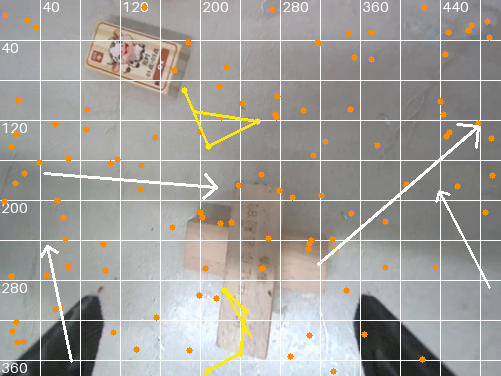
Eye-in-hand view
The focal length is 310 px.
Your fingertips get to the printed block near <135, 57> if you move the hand five centimetres left, five centimetres up and twelve centimetres forward.
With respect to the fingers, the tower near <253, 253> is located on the right.
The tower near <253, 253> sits fifteen centimetres from the camera.
